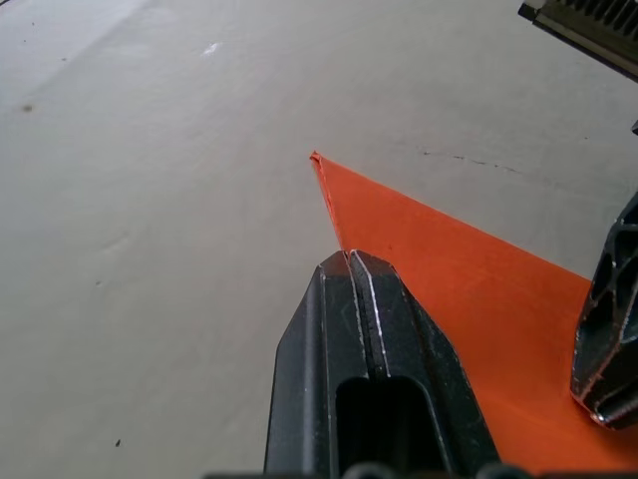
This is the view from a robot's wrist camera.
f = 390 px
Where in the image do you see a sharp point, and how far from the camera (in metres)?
x=317, y=158, 0.129m
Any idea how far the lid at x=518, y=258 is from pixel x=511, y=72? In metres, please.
not in frame
